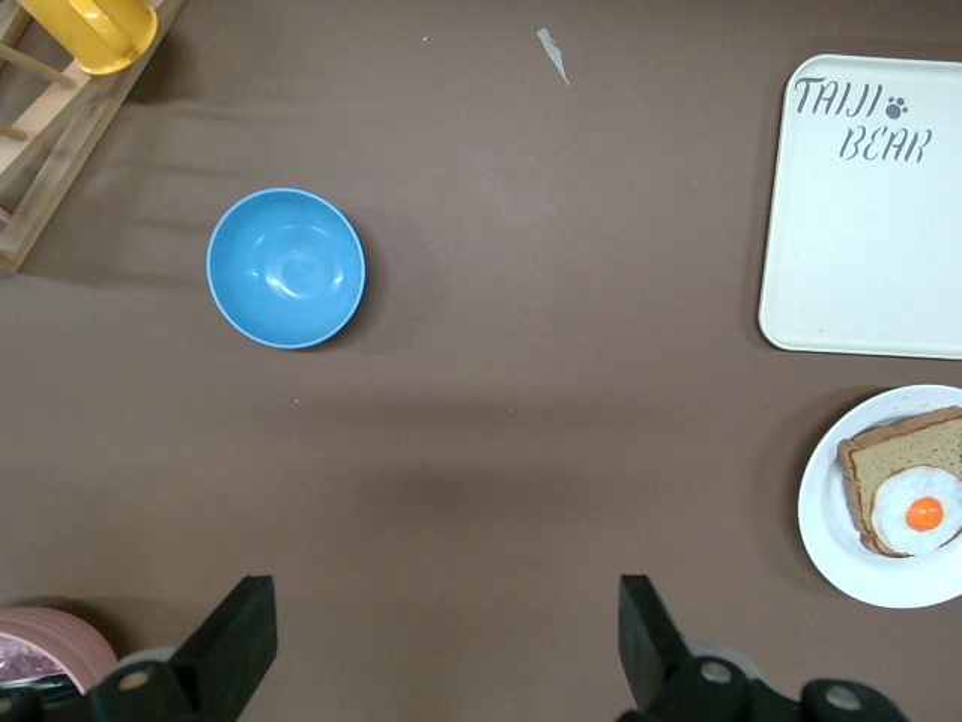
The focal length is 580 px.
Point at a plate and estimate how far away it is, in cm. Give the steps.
Location: (863, 256)
Endpoints: (860, 57), (860, 352)
Span in pixels = 352 - 57 = 295 px
Physical span ≈ 26.7 cm
Distance = focal length * physical span / span in pixels = 580 * 26.7 / 295 = 52.5 cm
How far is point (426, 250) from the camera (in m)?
0.540
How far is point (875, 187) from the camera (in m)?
0.535
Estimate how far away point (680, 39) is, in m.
0.517
